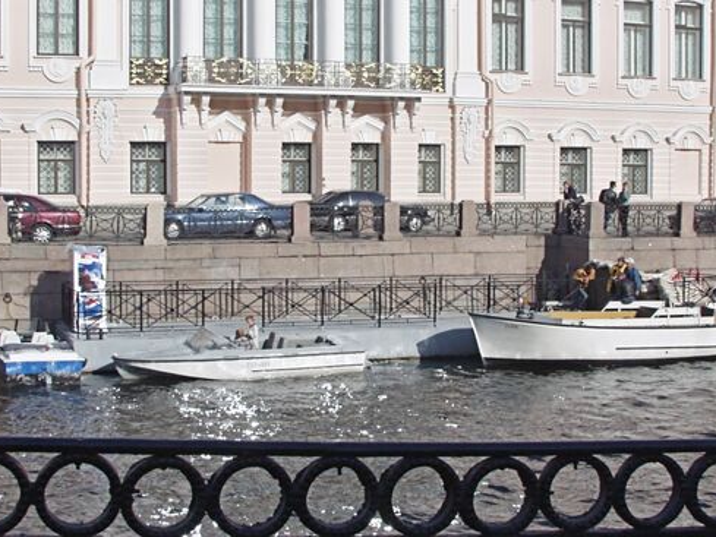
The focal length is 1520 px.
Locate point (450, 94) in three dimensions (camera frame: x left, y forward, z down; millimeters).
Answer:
(-2276, 37465, -4299)

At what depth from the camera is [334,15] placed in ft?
118

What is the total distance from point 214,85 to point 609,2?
11086 mm

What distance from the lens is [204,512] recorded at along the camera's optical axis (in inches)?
269

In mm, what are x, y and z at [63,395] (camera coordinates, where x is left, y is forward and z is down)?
(4380, 22707, 1896)

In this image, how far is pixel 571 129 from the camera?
38877mm

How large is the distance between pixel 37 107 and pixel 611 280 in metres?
13.8

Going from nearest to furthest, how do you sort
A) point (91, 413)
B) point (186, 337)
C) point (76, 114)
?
1. point (91, 413)
2. point (186, 337)
3. point (76, 114)

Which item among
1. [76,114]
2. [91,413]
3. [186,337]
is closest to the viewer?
[91,413]

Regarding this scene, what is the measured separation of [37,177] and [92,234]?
4.93 metres

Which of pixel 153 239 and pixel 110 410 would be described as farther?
pixel 153 239

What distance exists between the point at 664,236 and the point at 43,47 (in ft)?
47.2

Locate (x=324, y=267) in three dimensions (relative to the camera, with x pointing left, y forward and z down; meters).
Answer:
(0.65, 29.42, -0.03)

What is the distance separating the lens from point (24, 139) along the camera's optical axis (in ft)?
112

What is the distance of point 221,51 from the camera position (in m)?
35.5

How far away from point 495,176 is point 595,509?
1241 inches

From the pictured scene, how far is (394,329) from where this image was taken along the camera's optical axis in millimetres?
27368

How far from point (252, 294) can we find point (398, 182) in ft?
31.0

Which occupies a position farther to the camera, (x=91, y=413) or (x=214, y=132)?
(x=214, y=132)

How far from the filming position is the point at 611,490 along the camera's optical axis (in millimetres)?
6934

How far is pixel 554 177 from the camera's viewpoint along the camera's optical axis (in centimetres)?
3876

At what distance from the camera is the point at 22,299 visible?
89.4 ft

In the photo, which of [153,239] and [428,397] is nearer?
[428,397]
